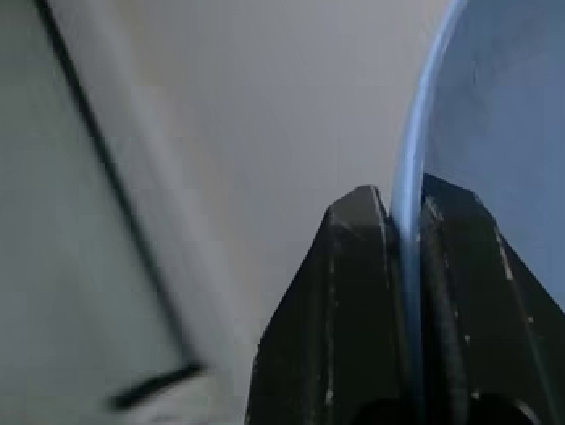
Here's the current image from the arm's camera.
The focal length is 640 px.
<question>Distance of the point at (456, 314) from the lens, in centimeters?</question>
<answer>About 6.6 cm from the camera.</answer>
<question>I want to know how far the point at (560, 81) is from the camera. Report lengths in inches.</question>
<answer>Roughly 5.1 in from the viewpoint.</answer>
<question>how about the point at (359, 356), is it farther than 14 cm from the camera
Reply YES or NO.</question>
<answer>NO</answer>
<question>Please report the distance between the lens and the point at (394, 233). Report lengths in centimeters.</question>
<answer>It's about 7.7 cm away.</answer>
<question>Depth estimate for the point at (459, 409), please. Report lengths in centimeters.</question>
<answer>Around 6.2 cm.</answer>
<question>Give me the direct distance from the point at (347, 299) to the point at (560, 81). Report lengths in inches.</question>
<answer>About 3.6 in apart.</answer>
